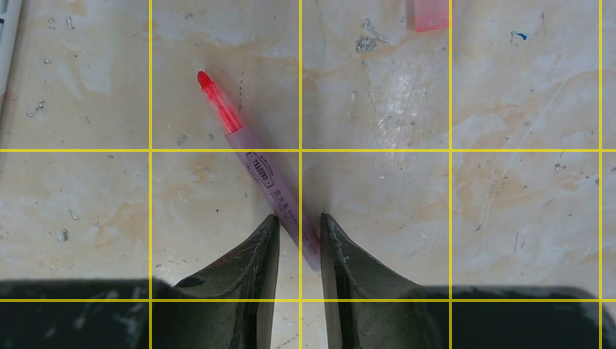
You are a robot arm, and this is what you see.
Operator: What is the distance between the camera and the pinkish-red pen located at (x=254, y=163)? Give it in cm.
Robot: About 14 centimetres.
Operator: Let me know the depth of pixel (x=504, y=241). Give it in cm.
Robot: About 15 centimetres.
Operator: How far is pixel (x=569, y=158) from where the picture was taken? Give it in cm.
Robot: About 14 centimetres.
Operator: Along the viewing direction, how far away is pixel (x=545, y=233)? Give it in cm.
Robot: About 15 centimetres.
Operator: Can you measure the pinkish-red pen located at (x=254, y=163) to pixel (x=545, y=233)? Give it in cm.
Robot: About 14 centimetres.
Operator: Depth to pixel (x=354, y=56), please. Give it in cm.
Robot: About 12 centimetres.
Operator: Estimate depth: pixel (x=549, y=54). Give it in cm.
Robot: About 12 centimetres.
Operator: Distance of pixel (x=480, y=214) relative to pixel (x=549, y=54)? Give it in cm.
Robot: About 7 centimetres.
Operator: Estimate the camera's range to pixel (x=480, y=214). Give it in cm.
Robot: About 15 centimetres.
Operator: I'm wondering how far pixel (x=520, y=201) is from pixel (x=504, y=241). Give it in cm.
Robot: About 2 centimetres.
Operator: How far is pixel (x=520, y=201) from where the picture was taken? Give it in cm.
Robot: About 14 centimetres.
